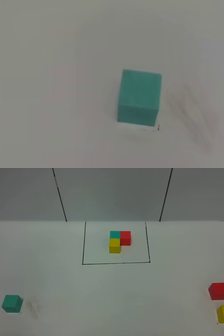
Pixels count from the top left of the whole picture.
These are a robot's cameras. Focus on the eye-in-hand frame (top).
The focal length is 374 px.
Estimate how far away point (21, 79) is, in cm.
41.1
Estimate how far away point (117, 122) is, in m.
0.394
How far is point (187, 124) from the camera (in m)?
0.398
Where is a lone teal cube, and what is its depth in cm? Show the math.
Location: (139, 95)
Edge pixels: (135, 124), (142, 71)
Span in the image = √((142 − 135)² + (124 − 71)²) = 53 px
Physical span ≈ 5.5 cm
Depth = focal length × physical span / span in the image = 374 × 5.5 / 53 = 38.8 cm
